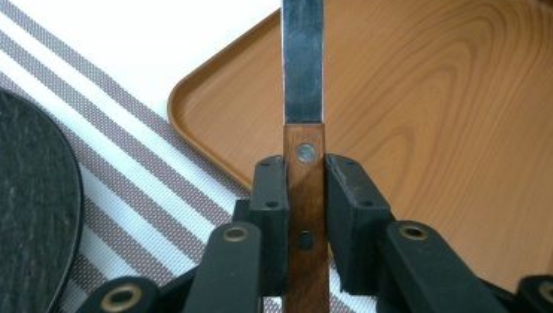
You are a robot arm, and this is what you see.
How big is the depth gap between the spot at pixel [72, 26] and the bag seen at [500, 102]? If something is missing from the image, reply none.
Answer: none
Find the wooden tray and give the pixel. If something is missing from the image, reply none.
Answer: [446, 115]
Could you check which is nearer to the camera, the spot at pixel [509, 158] or the dark round plate? If something is missing from the image, reply none.
Answer: the dark round plate
Where in the image do you see the striped placemat, and how far from the camera (in mm)? If something is missing from the image, reply none.
Answer: [114, 166], 200 millimeters
